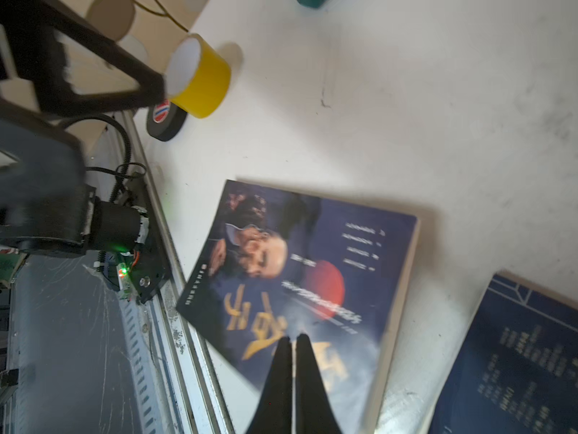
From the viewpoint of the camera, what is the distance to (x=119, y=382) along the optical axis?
1.100 ft

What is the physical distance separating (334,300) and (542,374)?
0.113 m

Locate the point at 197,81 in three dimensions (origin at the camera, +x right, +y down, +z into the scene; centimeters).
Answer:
(-12.0, -16.6, 31.4)

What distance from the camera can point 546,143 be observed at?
154 millimetres

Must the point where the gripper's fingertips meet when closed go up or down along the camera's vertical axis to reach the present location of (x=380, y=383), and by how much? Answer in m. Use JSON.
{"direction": "down", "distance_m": 0.055}

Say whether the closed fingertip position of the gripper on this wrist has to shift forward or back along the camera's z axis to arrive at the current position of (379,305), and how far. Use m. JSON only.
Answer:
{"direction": "forward", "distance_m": 0.067}

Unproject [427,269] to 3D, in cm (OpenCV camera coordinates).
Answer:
(9.9, 3.5, 17.4)

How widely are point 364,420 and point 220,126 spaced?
1.061 ft

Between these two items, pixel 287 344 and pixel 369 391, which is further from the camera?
pixel 369 391

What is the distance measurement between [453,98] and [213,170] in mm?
262

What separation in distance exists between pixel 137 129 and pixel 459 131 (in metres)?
0.513

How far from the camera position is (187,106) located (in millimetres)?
336

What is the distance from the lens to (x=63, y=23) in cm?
14.3

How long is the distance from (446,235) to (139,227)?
36.8cm

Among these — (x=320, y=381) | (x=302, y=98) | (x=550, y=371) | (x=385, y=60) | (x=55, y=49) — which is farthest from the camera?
(x=302, y=98)

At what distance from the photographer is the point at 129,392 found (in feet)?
1.051

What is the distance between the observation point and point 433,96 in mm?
194

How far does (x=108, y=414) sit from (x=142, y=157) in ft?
1.182

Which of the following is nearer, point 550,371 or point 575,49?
point 550,371

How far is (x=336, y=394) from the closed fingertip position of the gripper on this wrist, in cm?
10.3

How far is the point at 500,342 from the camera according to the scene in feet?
0.449

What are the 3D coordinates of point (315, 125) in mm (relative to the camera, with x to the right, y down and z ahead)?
(28, -87, 246)

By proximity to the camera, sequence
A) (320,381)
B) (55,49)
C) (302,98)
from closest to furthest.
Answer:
(320,381), (55,49), (302,98)

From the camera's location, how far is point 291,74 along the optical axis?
0.909 feet

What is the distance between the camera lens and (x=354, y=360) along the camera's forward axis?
6.55 inches

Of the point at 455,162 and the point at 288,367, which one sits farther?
the point at 455,162

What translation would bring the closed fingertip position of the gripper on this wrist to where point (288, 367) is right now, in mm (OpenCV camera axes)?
(-1, -5, -20)
